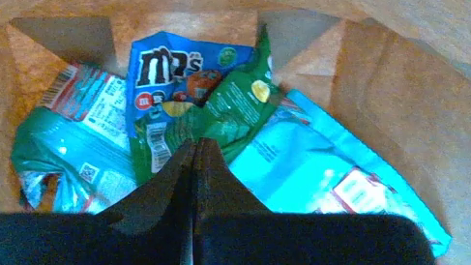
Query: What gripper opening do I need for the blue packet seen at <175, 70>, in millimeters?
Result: Roughly 53 millimeters.
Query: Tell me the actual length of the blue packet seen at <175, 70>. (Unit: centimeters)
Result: That's around 8.4 centimeters.
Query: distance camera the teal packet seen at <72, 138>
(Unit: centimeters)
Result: 25.2 centimeters or so.
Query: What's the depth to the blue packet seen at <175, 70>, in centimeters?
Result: About 26.1 centimeters from the camera.
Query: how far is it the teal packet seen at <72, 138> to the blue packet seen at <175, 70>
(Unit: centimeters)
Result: My estimate is 8.3 centimeters.
